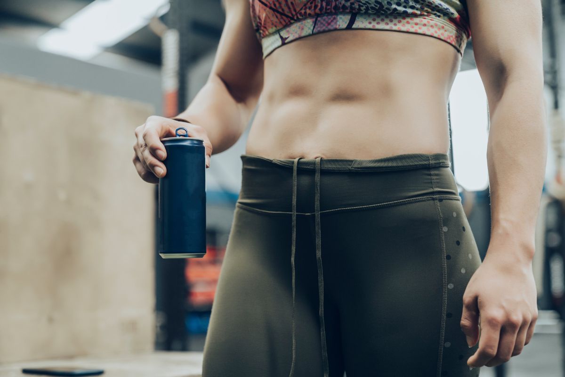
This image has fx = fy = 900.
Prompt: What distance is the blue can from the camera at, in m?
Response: 1.034 metres

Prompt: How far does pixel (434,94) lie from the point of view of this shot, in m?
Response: 1.086 metres

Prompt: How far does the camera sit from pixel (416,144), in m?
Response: 1.049 metres

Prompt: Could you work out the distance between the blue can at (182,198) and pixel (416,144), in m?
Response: 0.279 metres

